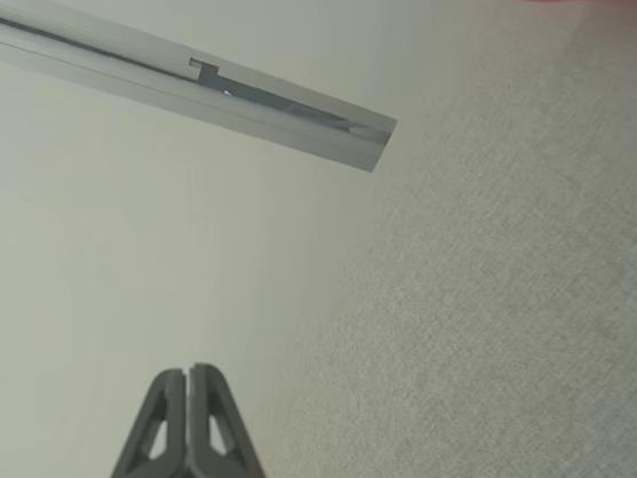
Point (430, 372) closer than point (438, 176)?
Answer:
yes
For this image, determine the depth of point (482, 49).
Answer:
Approximately 34.5 cm.
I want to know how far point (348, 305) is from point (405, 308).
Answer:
That's roughly 7.9 cm.
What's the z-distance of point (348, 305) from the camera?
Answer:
About 39.1 cm.
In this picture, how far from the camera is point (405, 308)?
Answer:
Depth: 31.6 cm.
